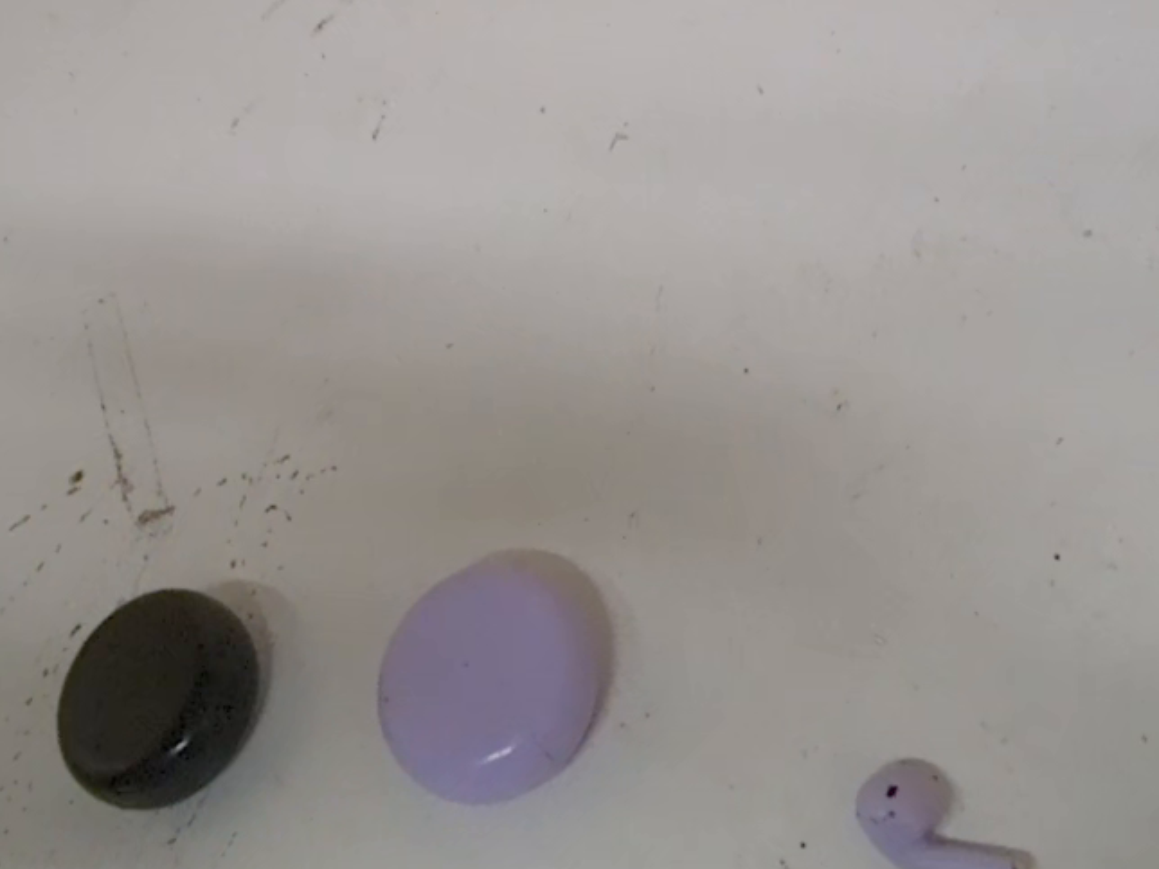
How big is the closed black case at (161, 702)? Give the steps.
True size ≈ 4.7 cm
Endpoints: (91, 631), (227, 768)
Size in the image = √((227 - 91)² + (768 - 631)²) = 193 px
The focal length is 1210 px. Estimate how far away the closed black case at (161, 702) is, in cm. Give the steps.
Depth = focal length × true size / size in the image = 1210 × 4.7 / 193 = 29.5 cm
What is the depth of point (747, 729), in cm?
25.6
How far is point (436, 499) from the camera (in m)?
0.305
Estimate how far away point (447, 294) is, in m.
0.335
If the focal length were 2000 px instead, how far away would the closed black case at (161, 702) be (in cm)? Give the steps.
Depth = focal length × true size / size in the image = 2000 × 4.7 / 193 = 48.7 cm
